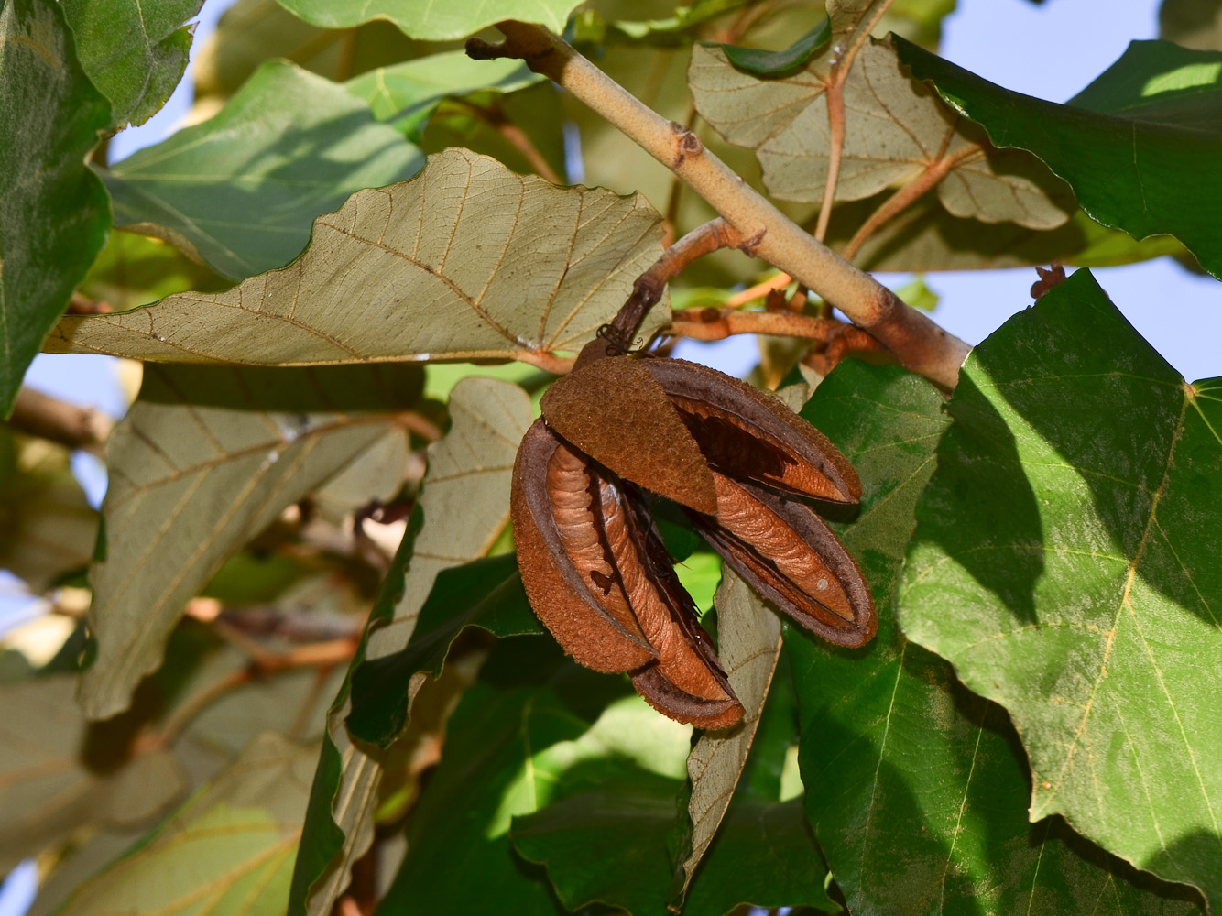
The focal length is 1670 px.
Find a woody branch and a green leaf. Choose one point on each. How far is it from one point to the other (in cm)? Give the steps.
Woody branch: pixel (742, 204), depth ≈ 35.2 cm
Green leaf: pixel (413, 280), depth ≈ 35.2 cm
Offset across the image ≈ 7.1 cm
Depth offset = 35.2 - 35.2 = 0.0 cm
Total distance = √(offset across the image² + depth offset²) = √(7.1² + 0.0²) = 7.1 cm
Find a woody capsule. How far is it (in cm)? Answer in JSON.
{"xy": [721, 498], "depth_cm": 32.4}
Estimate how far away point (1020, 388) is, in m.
0.316
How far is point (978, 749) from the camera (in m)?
0.331
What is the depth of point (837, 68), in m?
0.411
